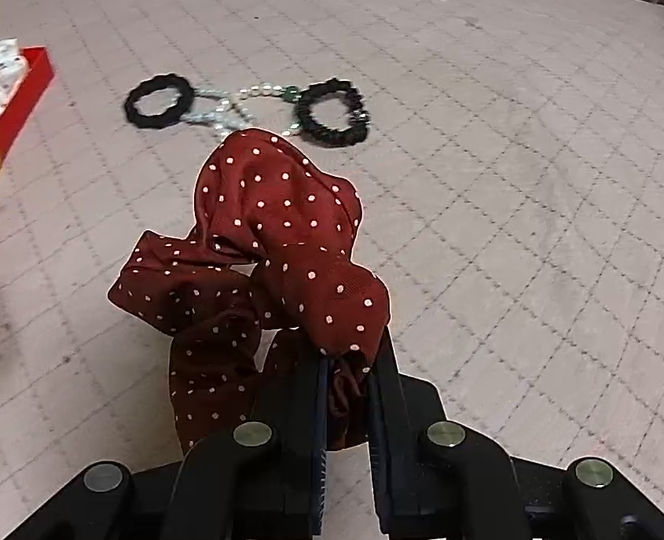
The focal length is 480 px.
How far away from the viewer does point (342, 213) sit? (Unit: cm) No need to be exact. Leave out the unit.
13

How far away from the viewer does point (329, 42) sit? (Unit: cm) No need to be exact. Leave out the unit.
38

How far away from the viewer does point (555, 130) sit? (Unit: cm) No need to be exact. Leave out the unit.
32

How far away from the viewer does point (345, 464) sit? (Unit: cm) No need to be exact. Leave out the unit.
21

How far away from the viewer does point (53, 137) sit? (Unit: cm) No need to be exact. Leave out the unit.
31

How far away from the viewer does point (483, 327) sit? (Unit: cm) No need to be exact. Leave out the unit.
24

